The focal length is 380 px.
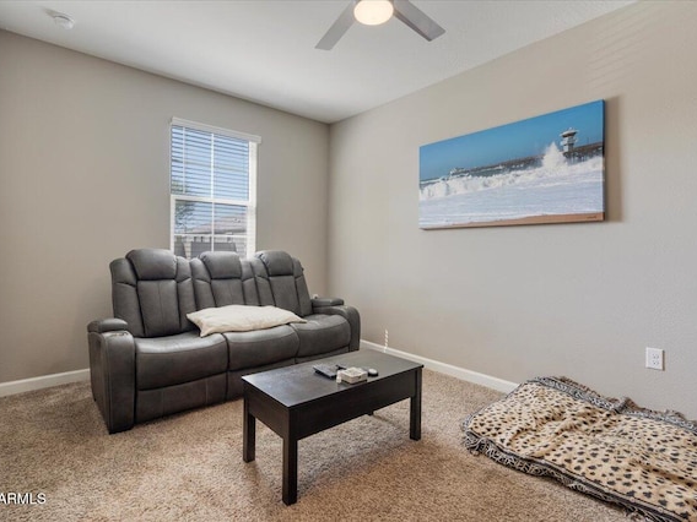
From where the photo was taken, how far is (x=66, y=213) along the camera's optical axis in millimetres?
3079

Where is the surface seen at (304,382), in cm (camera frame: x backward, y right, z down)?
(-196, -22, 63)

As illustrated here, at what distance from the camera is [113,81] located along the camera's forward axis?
3.27 metres

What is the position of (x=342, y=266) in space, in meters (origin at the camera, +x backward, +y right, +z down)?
(-4.59, -0.06, 0.07)

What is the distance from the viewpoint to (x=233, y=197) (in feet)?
13.4

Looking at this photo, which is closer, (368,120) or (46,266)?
(46,266)

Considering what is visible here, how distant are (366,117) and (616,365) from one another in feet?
10.9

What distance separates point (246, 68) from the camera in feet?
10.9

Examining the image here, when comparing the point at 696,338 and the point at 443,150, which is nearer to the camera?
the point at 696,338

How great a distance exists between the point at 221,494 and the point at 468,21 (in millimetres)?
3153

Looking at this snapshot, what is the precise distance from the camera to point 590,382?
2.61 meters

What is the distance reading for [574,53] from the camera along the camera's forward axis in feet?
8.71

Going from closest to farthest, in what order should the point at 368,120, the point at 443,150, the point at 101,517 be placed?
1. the point at 101,517
2. the point at 443,150
3. the point at 368,120

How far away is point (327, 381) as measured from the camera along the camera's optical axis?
1998mm

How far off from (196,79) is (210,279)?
1892 mm

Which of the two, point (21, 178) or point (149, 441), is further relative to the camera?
point (21, 178)

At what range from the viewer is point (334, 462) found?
1.99 meters

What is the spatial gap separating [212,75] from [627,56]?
323 cm

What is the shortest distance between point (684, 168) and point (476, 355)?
1903mm

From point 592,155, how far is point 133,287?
344 cm

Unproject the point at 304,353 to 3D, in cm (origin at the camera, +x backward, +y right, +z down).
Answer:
(-314, -36, 77)

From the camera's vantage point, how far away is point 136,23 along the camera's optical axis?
106 inches

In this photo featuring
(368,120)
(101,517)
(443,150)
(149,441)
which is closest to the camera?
(101,517)
